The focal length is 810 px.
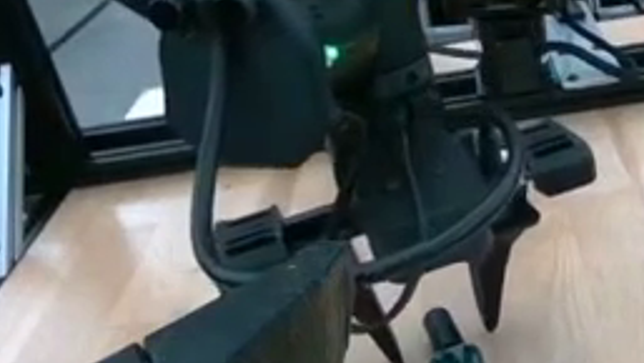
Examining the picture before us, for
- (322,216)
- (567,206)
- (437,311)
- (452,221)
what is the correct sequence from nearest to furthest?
(452,221), (322,216), (437,311), (567,206)

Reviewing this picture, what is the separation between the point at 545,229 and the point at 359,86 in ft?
0.712

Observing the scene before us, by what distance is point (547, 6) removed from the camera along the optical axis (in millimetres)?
571

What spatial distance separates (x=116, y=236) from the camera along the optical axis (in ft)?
1.978

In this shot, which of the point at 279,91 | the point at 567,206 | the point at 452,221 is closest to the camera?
the point at 279,91

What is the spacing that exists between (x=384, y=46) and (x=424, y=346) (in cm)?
17.7

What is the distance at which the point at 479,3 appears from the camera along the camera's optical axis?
0.567 meters

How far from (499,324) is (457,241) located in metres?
0.138

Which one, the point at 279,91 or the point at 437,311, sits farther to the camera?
the point at 437,311

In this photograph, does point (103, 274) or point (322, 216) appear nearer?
point (322, 216)

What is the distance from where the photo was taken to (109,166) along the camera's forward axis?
675 millimetres

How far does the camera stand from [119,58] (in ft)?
11.040

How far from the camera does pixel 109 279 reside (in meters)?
0.558

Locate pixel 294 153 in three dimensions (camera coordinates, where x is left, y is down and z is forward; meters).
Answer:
(0.008, -0.009, 0.277)

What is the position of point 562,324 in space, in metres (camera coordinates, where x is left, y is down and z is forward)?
(-0.125, 0.075, 0.411)

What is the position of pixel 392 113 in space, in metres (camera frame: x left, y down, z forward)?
(-0.029, -0.028, 0.335)

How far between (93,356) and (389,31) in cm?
27.6

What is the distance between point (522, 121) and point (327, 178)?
15.9cm

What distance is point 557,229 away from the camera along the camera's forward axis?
1.579 feet

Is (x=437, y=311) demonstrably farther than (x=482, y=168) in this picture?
Yes

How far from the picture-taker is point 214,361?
0.246ft

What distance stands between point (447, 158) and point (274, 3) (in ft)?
0.326

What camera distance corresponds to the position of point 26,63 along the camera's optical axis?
25.04 inches
